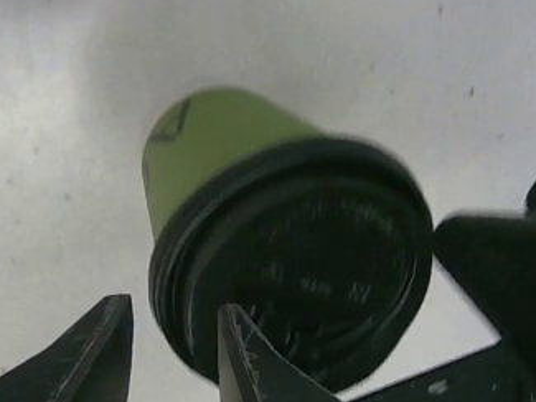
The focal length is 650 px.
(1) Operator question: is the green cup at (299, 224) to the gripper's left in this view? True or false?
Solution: False
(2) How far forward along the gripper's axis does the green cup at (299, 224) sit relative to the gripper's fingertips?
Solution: 3.4 centimeters
